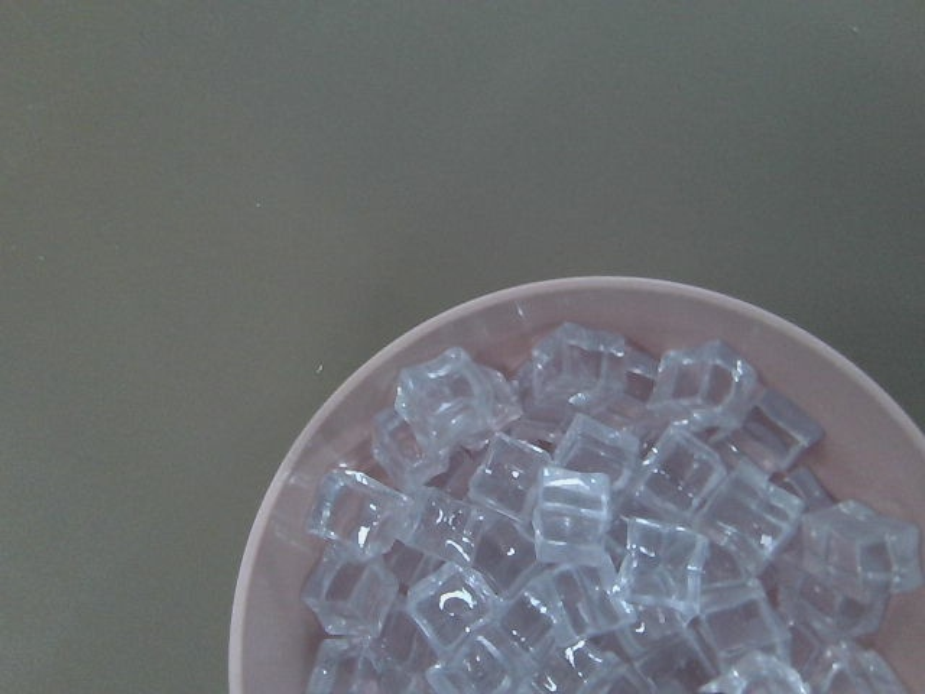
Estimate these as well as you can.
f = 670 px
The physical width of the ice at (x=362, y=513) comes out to 0.02 m.
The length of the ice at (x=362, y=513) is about 0.03 m.
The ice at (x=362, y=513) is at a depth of 0.21 m.
